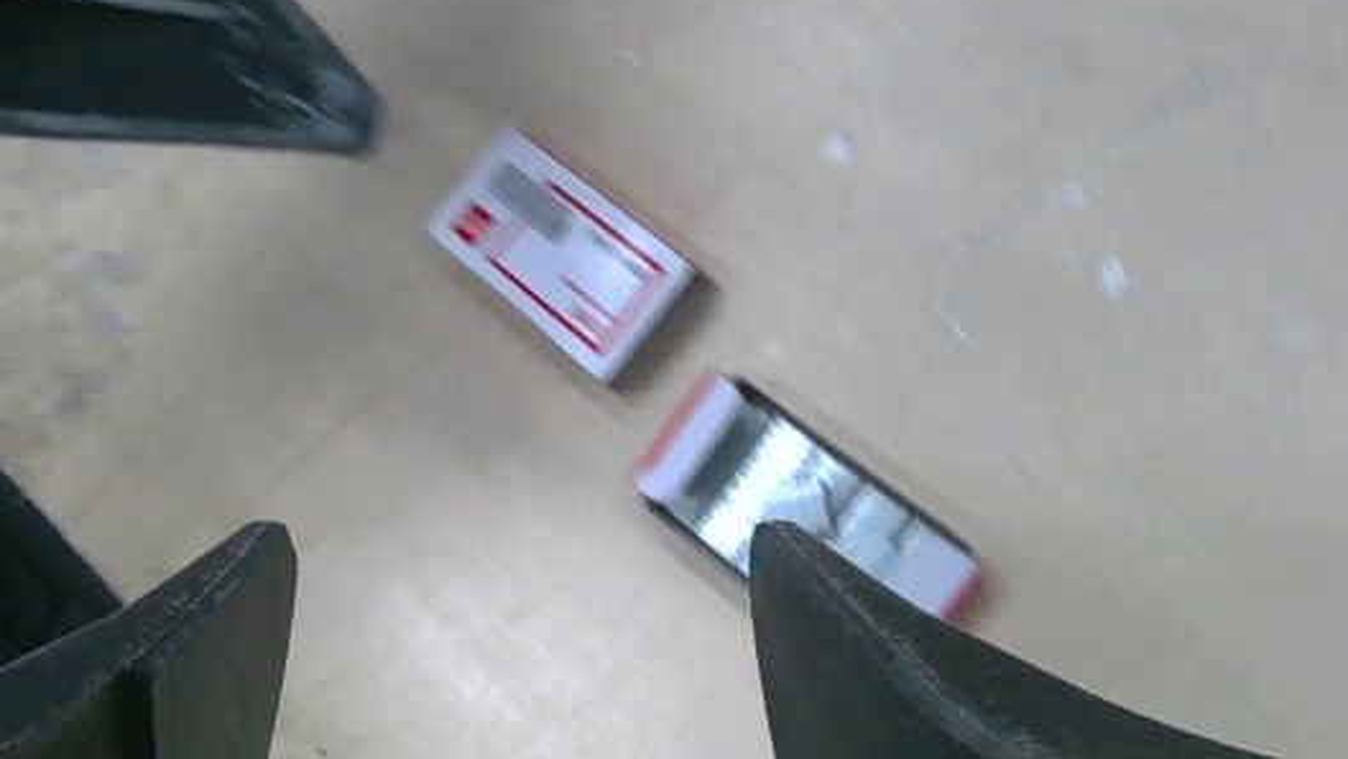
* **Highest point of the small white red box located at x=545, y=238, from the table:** 1.6 cm
